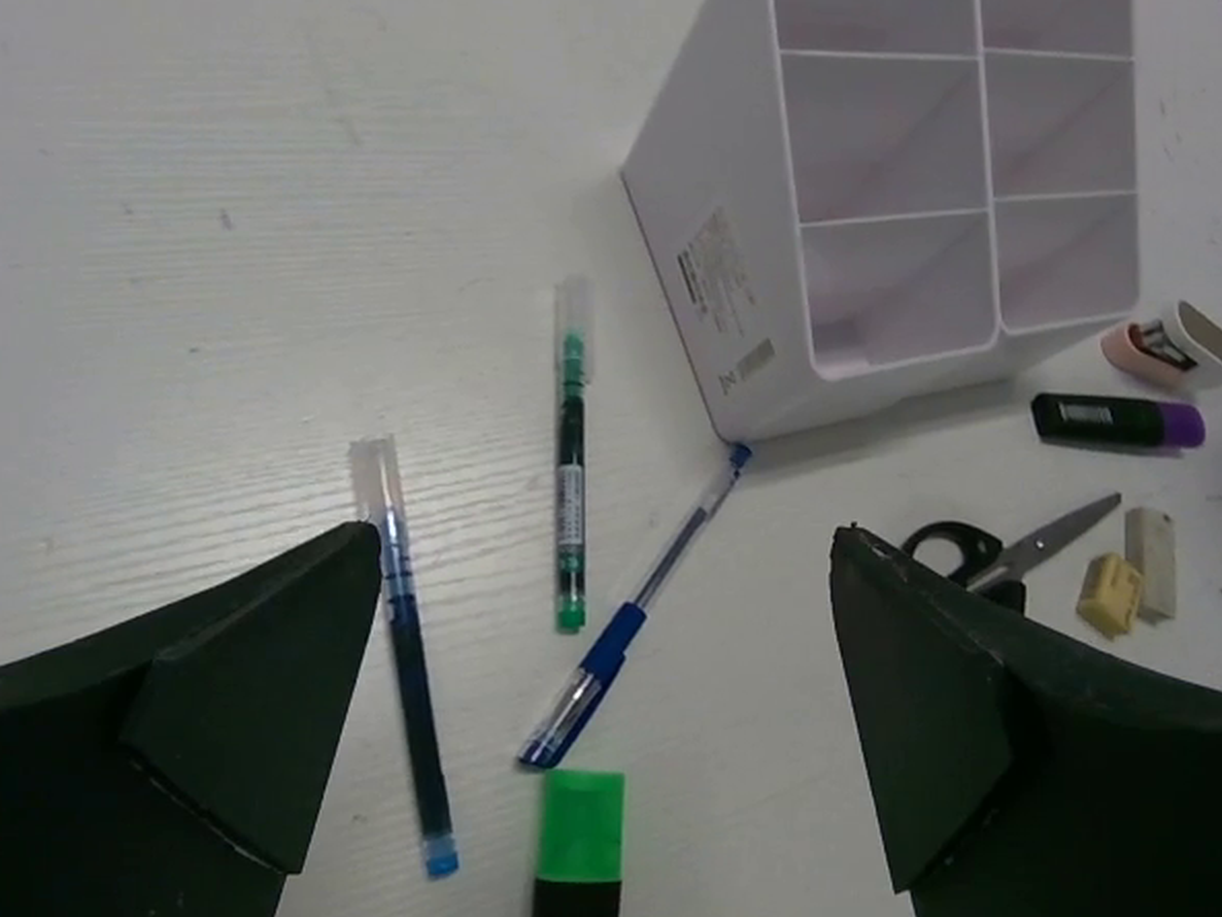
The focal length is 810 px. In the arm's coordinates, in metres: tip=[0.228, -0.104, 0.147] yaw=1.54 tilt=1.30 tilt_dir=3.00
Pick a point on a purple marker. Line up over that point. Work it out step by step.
Purple marker: pixel (1117, 421)
Where the gripper would land: (455, 651)
Offset right in the picture ≈ 0.321 m
Offset up in the picture ≈ 0.132 m
Picture right, in the arm's axes = (cos(yaw), sin(yaw)) = (cos(1.54), sin(1.54)) = (0.031, 1.000)
Picture up, in the arm's axes = (-sin(yaw), cos(yaw)) = (-1.000, 0.031)
Move = offset right × picture right + offset up × picture up = 0.321 × (0.031, 1.000) + 0.132 × (-1.000, 0.031) = (-0.122, 0.325) m
New position = tip + move = (0.228, -0.104) + (-0.122, 0.325) = (0.106, 0.221) m
Length of the move = √((-0.122)² + 0.325²) = 0.347 m
Lined up before moving (within 0.02 m)? 0.347 ≥ 0.02, so no
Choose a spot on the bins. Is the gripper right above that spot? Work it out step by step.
Bins: pixel (699, 258)
Where the gripper would land: (455, 651)
Offset right in the picture ≈ 0.074 m
Offset up in the picture ≈ 0.151 m
Picture right, in the arm's axes = (cos(yaw), sin(yaw)) = (cos(1.54), sin(1.54)) = (0.031, 1.000)
Picture up, in the arm's axes = (-sin(yaw), cos(yaw)) = (-1.000, 0.031)
Move = offset right × picture right + offset up × picture up = 0.074 × (0.031, 1.000) + 0.151 × (-1.000, 0.031) = (-0.149, 0.079) m
New position = tip + move = (0.228, -0.104) + (-0.149, 0.079) = (0.079, -0.025) m
Length of the move = √((-0.149)² + 0.079²) = 0.169 m
Lined up (within 0.02 m)? 0.169 ≥ 0.02, so no
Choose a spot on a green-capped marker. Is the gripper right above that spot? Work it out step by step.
Green-capped marker: pixel (580, 845)
Where the gripper would land: (455, 651)
Offset right in the picture ≈ 0.041 m
Offset up in the picture ≈ -0.059 m
Picture right, in the arm's axes = (cos(yaw), sin(yaw)) = (cos(1.54), sin(1.54)) = (0.031, 1.000)
Picture up, in the arm's axes = (-sin(yaw), cos(yaw)) = (-1.000, 0.031)
Move = offset right × picture right + offset up × picture up = 0.041 × (0.031, 1.000) + (-0.059) × (-1.000, 0.031) = (0.060, 0.039) m
New position = tip + move = (0.228, -0.104) + (0.060, 0.039) = (0.288, -0.065) m
Length of the move = √(0.060² + 0.039²) = 0.072 m
Lined up (within 0.02 m)? 0.072 ≥ 0.02, so no
